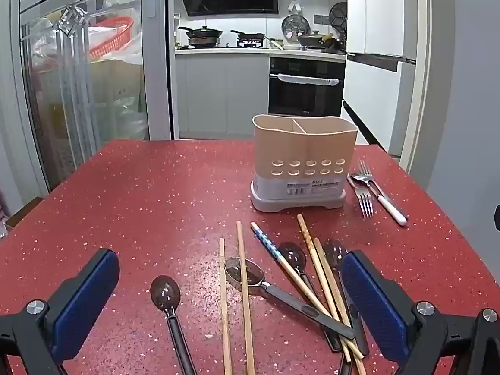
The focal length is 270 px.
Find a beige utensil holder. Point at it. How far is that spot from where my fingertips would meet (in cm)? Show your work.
Where the fingertips would meet: pixel (228, 243), depth: about 13.1 cm
Beige utensil holder: pixel (301, 163), depth: about 36.3 cm
Ahead = object depth - fingertip depth = 36.3 - 13.1 = 23.2 cm
Right of the fingertips: about 10.2 cm
Down from the fingertips: about -4.9 cm
Straight-line distance = sqrt(ahead^2 + right^2 + down^2) = sqrt(23.2^2 + 10.2^2 + (-4.9)^2) = 25.8 cm
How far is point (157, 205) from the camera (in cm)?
42.1
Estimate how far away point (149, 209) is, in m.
0.407
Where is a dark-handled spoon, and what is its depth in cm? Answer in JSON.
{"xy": [178, 332], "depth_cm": 21.6}
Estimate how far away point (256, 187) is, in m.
0.402
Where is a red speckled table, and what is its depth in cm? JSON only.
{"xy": [148, 189], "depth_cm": 46.5}
